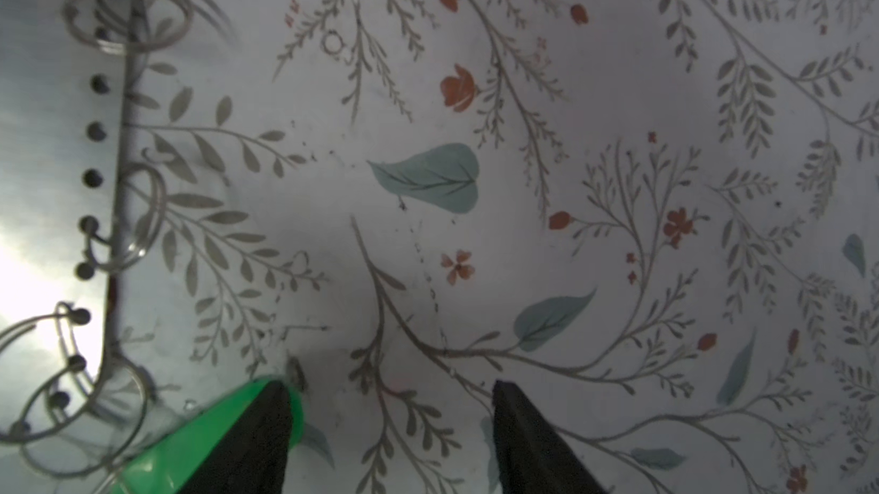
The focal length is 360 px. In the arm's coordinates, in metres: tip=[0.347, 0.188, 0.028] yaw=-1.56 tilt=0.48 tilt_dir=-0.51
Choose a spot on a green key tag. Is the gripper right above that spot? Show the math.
Green key tag: at (177, 464)
Where the gripper would land: (377, 377)
Offset right in the picture ≈ -0.052 m
Offset up in the picture ≈ -0.011 m
Picture right, in the arm's axes = (cos(yaw), sin(yaw)) = (cos(-1.56), sin(-1.56)) = (0.011, -1.000)
Picture up, in the arm's axes = (-sin(yaw), cos(yaw)) = (1.000, 0.011)
Move = offset right * picture right + offset up * picture up = -0.052 * (0.011, -1.000) + (-0.011) * (1.000, 0.011) = (-0.012, 0.052) m
Goal = tip + move = (0.347, 0.188) + (-0.012, 0.052) = (0.335, 0.240) m
Distance to move = sqrt((-0.012)^2 + 0.052^2) = 0.053 m
Lined up (within 0.02 m)? 0.053 >= 0.02, so no
